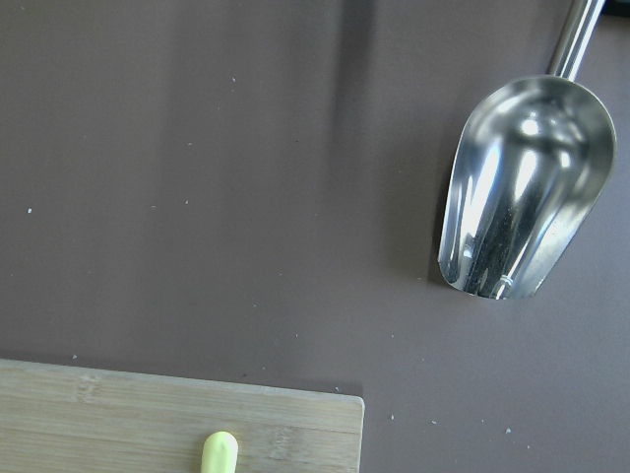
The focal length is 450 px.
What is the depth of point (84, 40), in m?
0.337
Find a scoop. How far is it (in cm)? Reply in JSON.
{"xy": [523, 187], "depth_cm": 30.5}
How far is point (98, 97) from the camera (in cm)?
33.4
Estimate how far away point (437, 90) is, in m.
0.332
